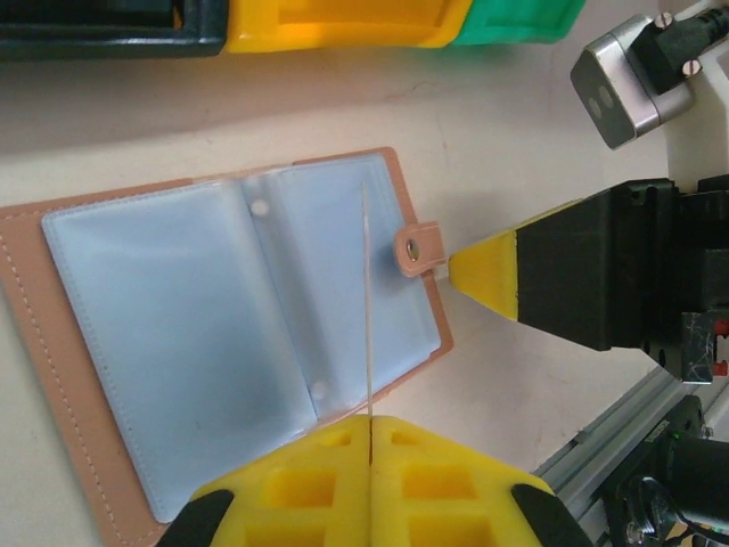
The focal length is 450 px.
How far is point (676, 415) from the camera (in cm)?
39.7
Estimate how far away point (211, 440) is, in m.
0.145
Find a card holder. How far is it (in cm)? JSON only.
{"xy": [216, 293], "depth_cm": 15.1}
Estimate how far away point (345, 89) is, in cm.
20.7
